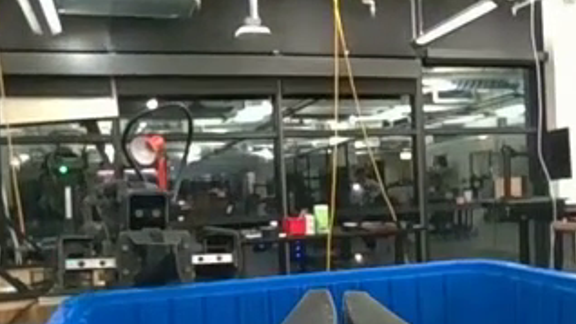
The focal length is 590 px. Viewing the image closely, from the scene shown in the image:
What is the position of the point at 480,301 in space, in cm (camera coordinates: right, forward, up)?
(20.2, 60.6, -14.6)

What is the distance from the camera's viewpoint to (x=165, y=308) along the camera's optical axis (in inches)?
21.77

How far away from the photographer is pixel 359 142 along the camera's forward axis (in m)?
5.365

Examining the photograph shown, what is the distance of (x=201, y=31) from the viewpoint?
17.190 ft

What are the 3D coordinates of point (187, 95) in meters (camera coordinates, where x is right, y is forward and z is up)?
(-0.862, 5.170, 0.567)

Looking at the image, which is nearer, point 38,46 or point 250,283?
point 250,283

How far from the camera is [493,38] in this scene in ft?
18.547

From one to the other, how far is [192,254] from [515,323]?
328mm

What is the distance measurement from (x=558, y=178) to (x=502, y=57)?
73.99 inches

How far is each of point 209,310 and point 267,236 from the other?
3949 mm

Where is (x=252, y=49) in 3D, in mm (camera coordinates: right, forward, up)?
(-308, 5310, 977)

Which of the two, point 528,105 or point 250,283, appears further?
point 528,105

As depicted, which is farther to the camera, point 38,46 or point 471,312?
point 38,46

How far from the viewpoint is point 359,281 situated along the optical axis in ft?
1.966

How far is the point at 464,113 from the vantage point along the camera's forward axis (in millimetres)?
5561

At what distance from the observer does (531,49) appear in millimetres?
5668

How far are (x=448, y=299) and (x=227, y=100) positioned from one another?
4.717 meters

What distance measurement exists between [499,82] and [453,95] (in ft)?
1.554

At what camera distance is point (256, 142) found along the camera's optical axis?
17.096ft

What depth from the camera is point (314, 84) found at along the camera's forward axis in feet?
17.710

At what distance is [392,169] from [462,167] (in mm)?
677
